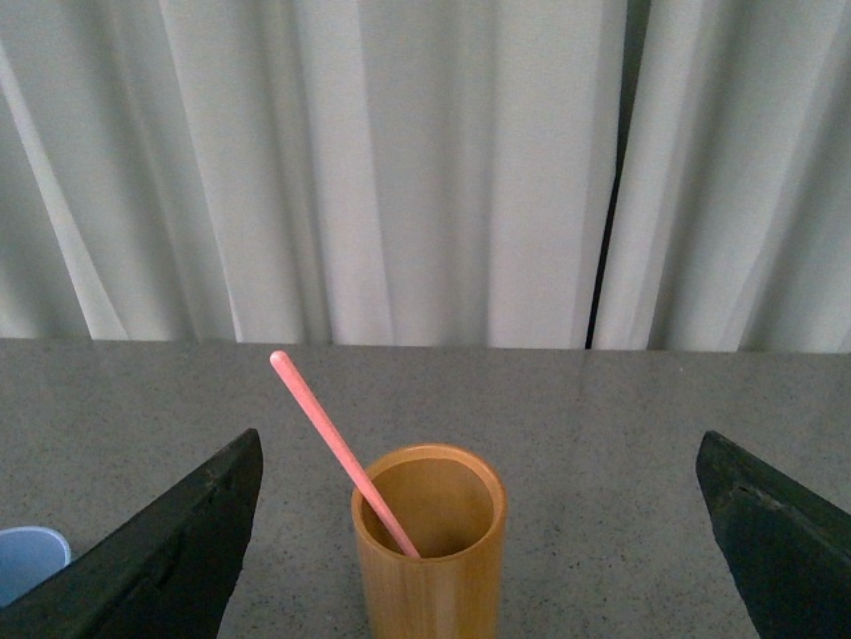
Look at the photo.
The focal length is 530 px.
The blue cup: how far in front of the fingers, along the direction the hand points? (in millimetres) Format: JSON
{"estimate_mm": 115}

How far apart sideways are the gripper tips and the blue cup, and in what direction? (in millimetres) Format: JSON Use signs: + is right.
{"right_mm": -229}

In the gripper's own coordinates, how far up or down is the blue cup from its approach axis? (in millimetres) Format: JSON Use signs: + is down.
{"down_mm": 187}

